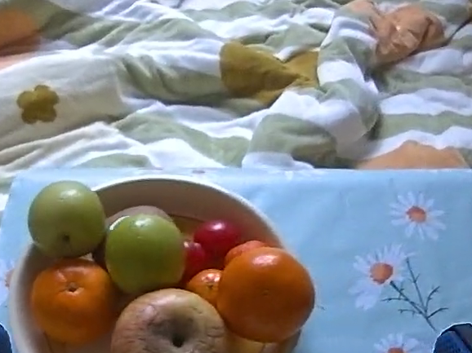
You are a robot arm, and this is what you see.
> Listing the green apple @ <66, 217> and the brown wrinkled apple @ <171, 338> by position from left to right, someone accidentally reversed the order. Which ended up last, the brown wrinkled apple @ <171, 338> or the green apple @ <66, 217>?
The green apple.
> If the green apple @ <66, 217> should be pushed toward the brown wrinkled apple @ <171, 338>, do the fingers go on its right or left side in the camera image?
Left.
